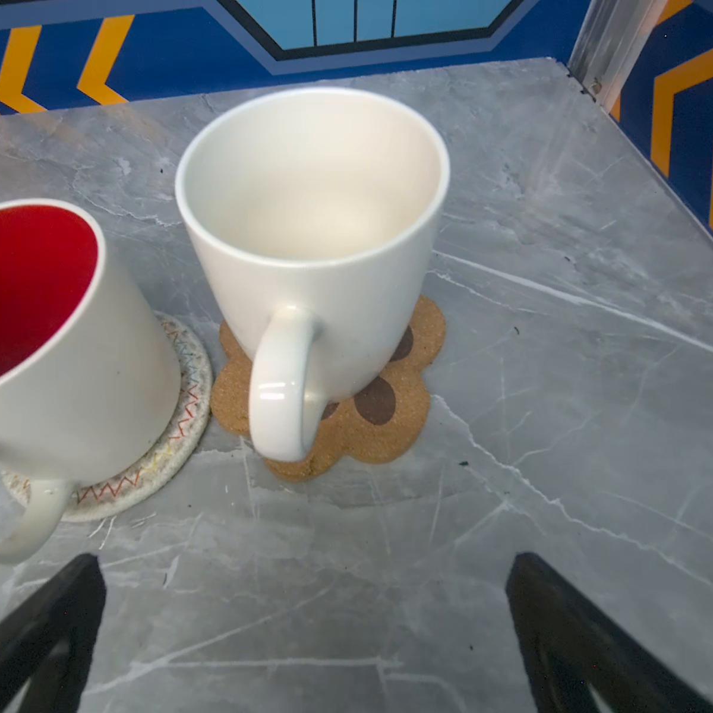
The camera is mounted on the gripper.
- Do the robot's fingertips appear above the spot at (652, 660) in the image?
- yes
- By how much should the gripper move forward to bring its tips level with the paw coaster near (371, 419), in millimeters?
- 89 millimeters
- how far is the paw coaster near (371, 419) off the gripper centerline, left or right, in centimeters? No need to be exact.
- right 3 centimeters
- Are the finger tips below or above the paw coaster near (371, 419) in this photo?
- below
